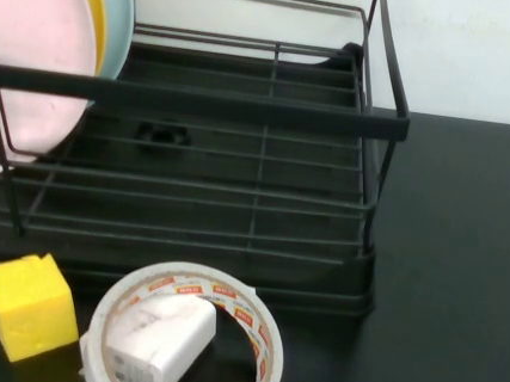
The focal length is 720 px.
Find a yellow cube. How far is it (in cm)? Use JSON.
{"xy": [28, 295], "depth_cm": 37.7}
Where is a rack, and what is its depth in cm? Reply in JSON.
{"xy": [240, 164], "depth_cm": 54.3}
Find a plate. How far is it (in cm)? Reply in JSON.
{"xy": [36, 24], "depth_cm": 46.5}
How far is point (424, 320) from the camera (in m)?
0.463
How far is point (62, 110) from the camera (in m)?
0.483
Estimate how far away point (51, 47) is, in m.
0.471
